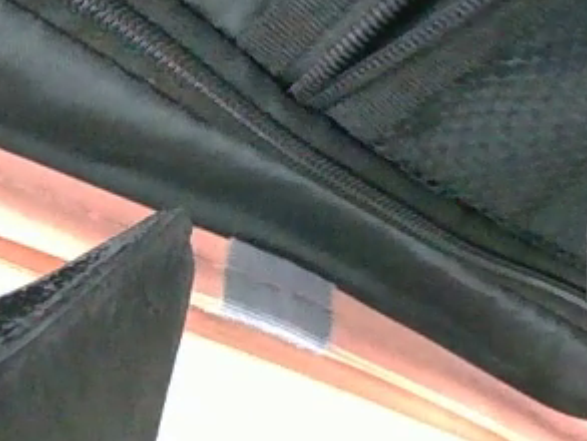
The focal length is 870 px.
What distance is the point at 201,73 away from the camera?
6.92 inches

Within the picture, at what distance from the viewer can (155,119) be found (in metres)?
0.186

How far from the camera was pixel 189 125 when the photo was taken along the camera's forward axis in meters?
0.187

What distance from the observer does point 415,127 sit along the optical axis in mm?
187

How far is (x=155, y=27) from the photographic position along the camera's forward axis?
17.1 centimetres

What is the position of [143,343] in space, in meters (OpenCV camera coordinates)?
(-0.021, 0.018, 0.133)

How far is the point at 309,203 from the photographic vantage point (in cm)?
20.2

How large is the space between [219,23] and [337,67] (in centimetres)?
2.5

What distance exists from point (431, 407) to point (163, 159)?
0.106 meters

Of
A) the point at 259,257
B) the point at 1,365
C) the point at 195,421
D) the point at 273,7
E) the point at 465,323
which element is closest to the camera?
the point at 1,365

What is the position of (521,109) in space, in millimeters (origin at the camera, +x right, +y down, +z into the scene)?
(51, -25, 187)

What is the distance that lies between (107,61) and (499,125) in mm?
84

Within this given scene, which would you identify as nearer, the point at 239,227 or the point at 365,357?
the point at 239,227

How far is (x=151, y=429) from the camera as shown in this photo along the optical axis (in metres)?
0.139

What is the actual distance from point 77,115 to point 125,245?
65 millimetres

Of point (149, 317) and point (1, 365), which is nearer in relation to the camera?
point (1, 365)

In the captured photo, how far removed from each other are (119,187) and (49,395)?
98 mm

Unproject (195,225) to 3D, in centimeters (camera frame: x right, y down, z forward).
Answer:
(-2.2, 0.1, 20.7)

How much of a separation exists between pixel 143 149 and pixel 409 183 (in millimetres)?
59

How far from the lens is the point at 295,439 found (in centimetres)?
53.1

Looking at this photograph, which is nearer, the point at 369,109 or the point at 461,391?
the point at 369,109

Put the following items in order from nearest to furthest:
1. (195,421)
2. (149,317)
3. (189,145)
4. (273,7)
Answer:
(149,317)
(273,7)
(189,145)
(195,421)

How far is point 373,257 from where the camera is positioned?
0.707 ft
